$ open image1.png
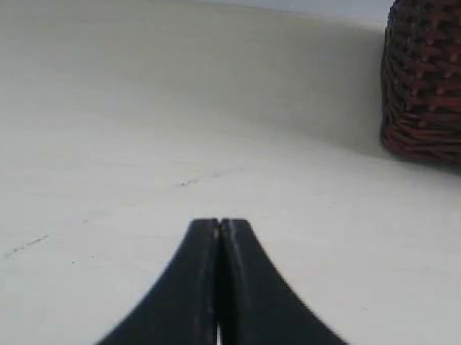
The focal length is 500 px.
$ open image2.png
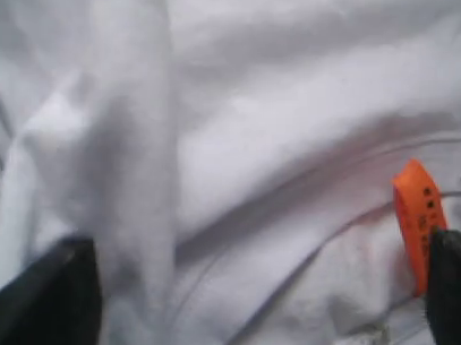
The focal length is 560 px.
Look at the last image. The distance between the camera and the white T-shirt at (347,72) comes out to 17 cm.
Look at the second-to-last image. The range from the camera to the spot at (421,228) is 37 cm.
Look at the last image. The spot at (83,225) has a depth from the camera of 13 cm.
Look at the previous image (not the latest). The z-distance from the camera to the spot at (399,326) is 31 cm.
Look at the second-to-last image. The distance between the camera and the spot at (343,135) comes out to 45 cm.
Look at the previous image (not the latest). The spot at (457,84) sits 40 cm from the camera.
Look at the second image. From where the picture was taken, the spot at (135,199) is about 13 cm away.
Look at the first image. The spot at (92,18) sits 60 cm from the camera.
